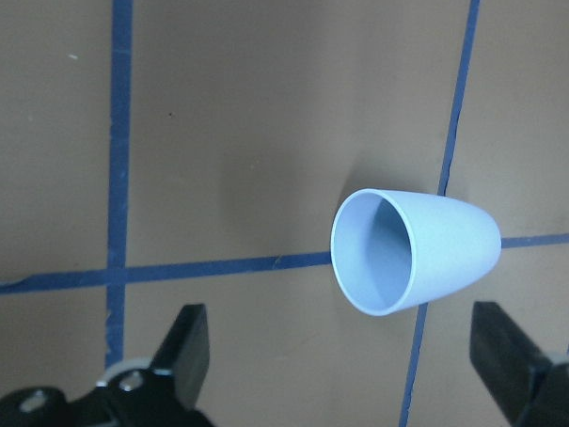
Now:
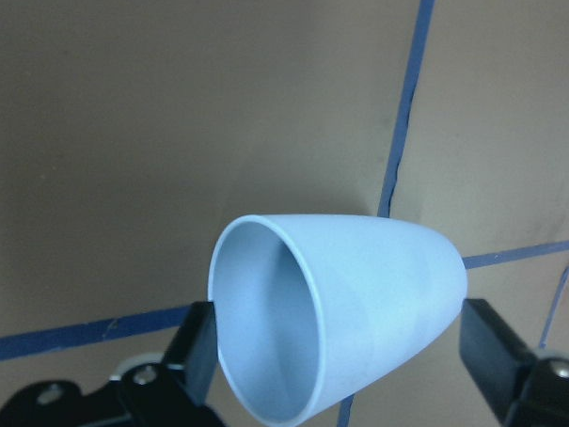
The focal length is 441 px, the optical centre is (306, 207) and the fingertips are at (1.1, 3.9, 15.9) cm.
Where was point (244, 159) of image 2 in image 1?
[353, 159]
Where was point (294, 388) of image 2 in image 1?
[386, 293]
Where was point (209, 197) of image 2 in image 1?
[333, 182]
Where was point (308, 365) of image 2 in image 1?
[397, 279]
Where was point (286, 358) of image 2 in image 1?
[379, 276]
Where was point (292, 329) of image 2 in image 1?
[385, 259]
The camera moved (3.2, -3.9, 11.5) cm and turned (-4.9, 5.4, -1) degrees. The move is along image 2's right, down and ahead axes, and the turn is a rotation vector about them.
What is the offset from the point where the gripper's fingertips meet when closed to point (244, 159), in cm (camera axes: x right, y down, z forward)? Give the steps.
Same point in image 1: (353, 159)
Lens distortion: small
With the camera's turn undone = (353, 159) rotated by (4.9, -5.4, 1) degrees = (313, 121)
Disparity in x = 313 - 244 = 69 px
Pixels from centre = 313 - 306 = 7 px
Depth = (focal length · move right - pixels from centre · move ahead) / disparity = (441 · 3.2 - 7 · 11.5) / 69 = (1411.2 - 80.5) / 69 = 1330.7 / 69 = 19.3 cm
Right of the camera = (x - centre x) · depth / focal length = (244 - 306) · 19.3 / 441 = -2.7 cm
Down from the camera = (y - centre y) · depth / focal length = (159 - 207) · 19.3 / 441 = -2.1 cm
Offset = (right, down, depth) - fingertips = (-2.7, -2.1, 19.3) - (1.1, 3.9, 15.9) = (-3.8, -6.0, 3.4) cm
Between the fingers? no
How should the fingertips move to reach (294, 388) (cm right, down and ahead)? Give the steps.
Same point in image 1: (386, 293)
Lens distortion: small
With the camera's turn undone = (386, 293) rotated by (4.9, -5.4, 1) degrees = (342, 255)
Disparity in y = 255 - 388 = -133 px
Pixels from centre = 255 - 207 = 48 px
Depth = (focal length · move down - pixels from centre · move ahead) / disparity = (441 · (-3.9) - 48 · 11.5) / (-133) = (-1719.9 - 552) / (-133) = -2271.9 / (-133) = 17.1 cm
Right of the camera = (x - centre x) · depth / focal length = (294 - 306) · 17.1 / 441 = -0.5 cm
Down from the camera = (y - centre y) · depth / focal length = (388 - 207) · 17.1 / 441 = 7.0 cm
Offset = (right, down, depth) - fingertips = (-0.5, 7.0, 17.1) - (1.1, 3.9, 15.9) = (-1.6, 3.1, 1.2) cm
Between the fingers? no
